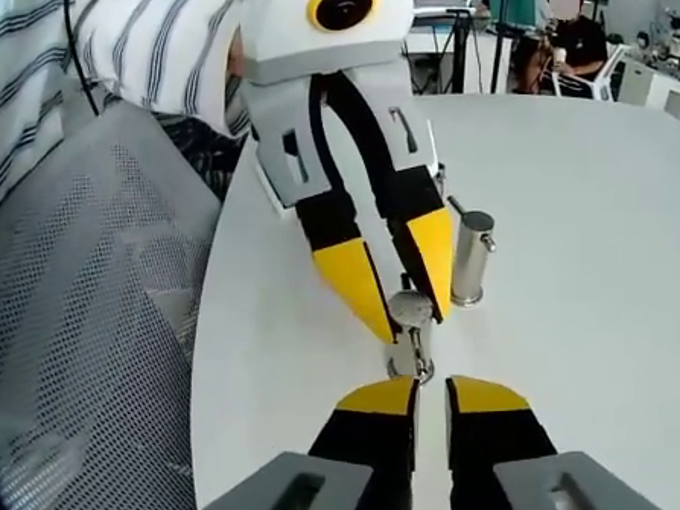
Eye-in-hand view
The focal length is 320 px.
<question>Tell me the distance from the viewpoint to the held pin located at [411, 321].
(1) 2.3 in
(2) 5.0 in</question>
<answer>2</answer>
<question>Could you figure out which of the spot at pixel [198, 349] and the seated person located at [563, 37] is farther away?
(1) the seated person located at [563, 37]
(2) the spot at pixel [198, 349]</question>
<answer>1</answer>
<question>Say which is more distant from the camera: the spot at pixel [641, 3] or the spot at pixel [508, 44].
(1) the spot at pixel [641, 3]
(2) the spot at pixel [508, 44]</question>
<answer>1</answer>
